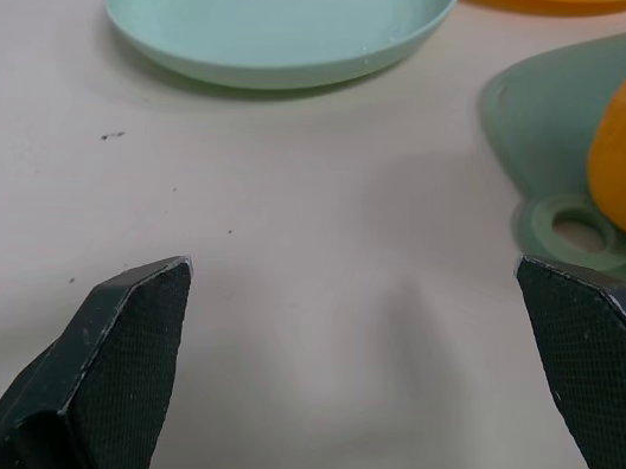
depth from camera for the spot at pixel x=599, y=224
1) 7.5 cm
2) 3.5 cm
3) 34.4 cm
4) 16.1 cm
4
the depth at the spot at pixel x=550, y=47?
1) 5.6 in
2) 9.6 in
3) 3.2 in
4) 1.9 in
2
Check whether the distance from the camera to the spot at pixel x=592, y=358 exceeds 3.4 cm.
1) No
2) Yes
2
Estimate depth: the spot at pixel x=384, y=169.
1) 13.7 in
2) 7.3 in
2
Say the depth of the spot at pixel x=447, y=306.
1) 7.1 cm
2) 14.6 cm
2
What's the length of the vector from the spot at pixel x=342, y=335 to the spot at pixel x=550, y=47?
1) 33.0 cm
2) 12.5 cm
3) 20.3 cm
3
